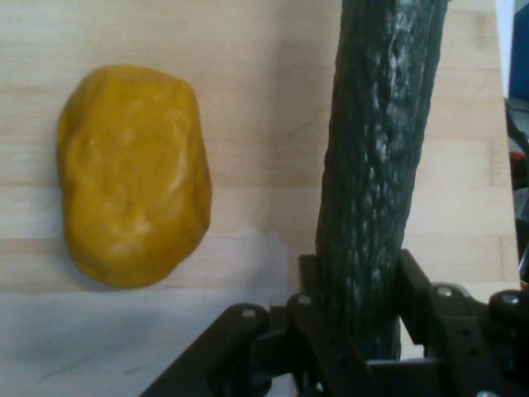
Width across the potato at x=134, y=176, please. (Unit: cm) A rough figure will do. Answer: 6 centimetres
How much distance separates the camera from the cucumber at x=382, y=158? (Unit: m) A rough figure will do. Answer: 0.15 metres
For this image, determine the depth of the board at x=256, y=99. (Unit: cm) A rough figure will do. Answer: 25 centimetres
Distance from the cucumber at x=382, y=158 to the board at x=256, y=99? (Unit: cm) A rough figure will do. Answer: 11 centimetres
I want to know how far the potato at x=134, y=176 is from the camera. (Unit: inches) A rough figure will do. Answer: 7 inches
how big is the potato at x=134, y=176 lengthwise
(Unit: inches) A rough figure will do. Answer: 4 inches
